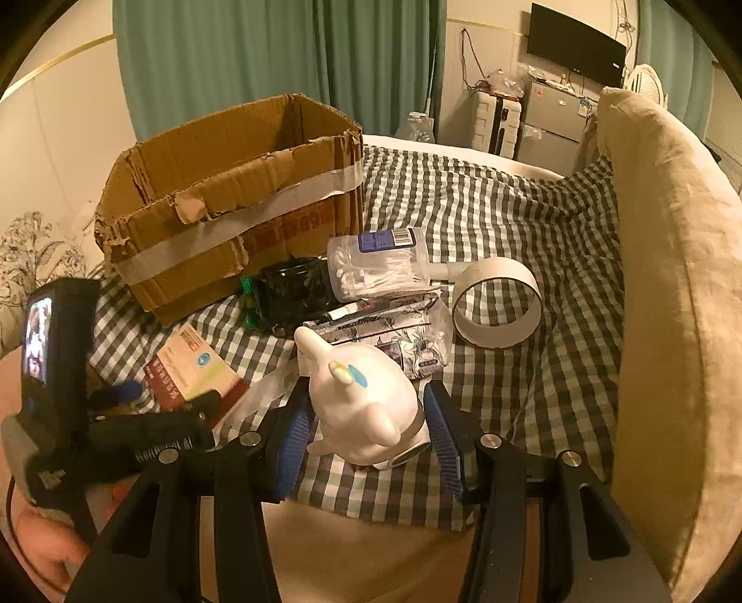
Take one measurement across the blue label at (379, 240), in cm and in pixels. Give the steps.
Real span ≈ 4.9 cm
Edges: (358, 243), (414, 236)
Span in pixels = sqrt((414 - 358)^2 + (243 - 236)^2) = 56 px
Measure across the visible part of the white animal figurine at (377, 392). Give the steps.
Real span ≈ 3.9 cm
Edges: (311, 400), (414, 389)
Span in pixels = sqrt((414 - 311)^2 + (400 - 389)^2) = 104 px
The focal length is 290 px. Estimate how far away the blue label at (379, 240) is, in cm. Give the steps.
Depth = focal length * real span / span in pixels = 290 * 4.9 / 56 = 25.4 cm
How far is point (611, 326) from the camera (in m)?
0.182
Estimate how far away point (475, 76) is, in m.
1.338
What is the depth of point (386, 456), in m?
0.104
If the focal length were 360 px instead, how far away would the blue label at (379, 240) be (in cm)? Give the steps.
Depth = focal length * real span / span in pixels = 360 * 4.9 / 56 = 31.5 cm
